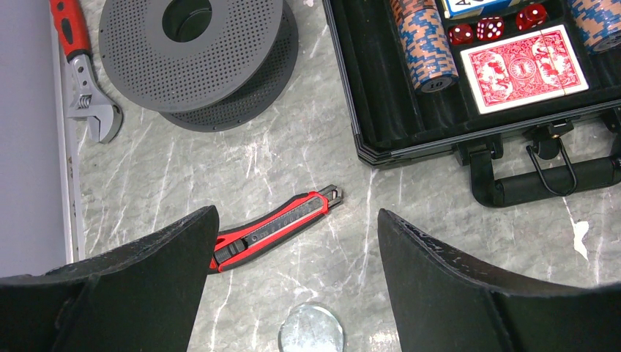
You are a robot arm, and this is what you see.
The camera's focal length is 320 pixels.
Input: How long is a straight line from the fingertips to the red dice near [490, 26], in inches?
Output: 11.1 inches.
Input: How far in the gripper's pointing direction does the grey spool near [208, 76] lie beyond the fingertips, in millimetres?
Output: 178 millimetres.
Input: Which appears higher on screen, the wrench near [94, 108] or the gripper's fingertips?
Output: The wrench near [94, 108].
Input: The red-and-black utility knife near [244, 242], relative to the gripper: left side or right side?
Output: Left.
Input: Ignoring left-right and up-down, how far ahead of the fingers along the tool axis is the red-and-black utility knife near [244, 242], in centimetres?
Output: 6.9 centimetres.
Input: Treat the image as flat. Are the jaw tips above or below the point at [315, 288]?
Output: Above.
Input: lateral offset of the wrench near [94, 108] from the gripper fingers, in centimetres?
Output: Left 25.6 centimetres.
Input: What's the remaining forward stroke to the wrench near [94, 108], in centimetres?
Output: 22.0 centimetres.
